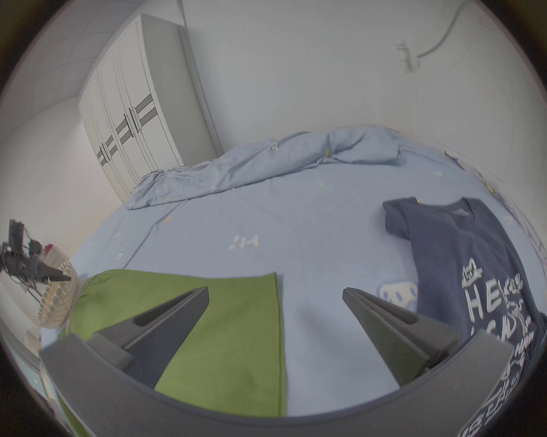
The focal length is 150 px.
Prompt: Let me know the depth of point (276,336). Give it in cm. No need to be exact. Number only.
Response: 12

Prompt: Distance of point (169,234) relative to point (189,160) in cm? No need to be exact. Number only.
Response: 101

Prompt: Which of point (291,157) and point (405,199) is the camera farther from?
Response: point (291,157)

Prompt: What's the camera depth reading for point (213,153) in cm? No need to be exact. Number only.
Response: 138

